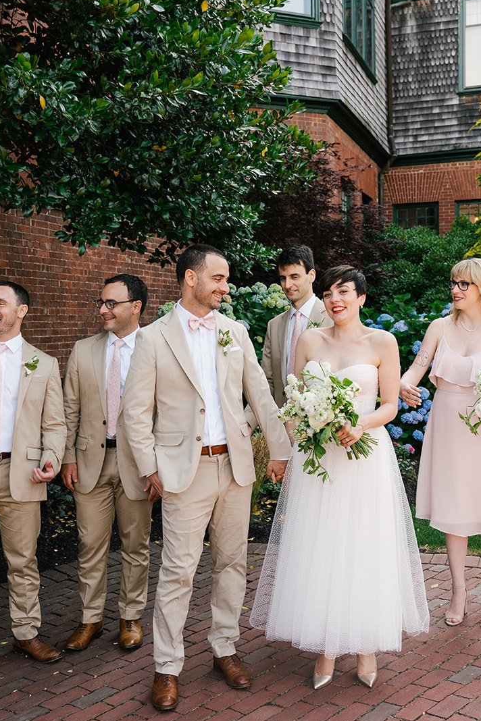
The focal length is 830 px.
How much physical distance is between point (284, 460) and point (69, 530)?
361cm

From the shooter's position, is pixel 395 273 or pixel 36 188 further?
pixel 395 273

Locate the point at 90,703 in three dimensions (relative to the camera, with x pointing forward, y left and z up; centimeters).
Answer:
(421, 78, -178)

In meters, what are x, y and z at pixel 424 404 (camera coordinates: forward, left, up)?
(9.76, -2.19, -0.52)

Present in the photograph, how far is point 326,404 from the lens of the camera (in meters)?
3.99

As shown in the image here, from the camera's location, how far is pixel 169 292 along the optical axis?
1277 centimetres

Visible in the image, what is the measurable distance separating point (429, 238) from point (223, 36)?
33.1 ft

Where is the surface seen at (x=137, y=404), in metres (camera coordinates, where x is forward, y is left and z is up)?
(4.23, 0.53, -0.22)

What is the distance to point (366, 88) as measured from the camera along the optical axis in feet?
53.3

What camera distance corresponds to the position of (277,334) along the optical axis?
6133 mm

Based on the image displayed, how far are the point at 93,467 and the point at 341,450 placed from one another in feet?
5.19

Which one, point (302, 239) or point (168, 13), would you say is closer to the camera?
point (168, 13)

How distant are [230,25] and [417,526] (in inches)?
183

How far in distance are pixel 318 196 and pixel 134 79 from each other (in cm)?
627

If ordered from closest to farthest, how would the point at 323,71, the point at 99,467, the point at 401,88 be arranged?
the point at 99,467
the point at 323,71
the point at 401,88

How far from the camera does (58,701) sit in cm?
423

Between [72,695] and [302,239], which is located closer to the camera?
[72,695]

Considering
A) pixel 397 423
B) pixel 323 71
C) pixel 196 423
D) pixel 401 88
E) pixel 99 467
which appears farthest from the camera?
pixel 401 88

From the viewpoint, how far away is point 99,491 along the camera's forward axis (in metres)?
5.05

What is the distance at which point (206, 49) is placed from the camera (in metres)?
5.42

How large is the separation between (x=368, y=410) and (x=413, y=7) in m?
17.0

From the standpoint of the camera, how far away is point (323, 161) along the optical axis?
12.1 metres

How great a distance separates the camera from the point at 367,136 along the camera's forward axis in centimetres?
1641
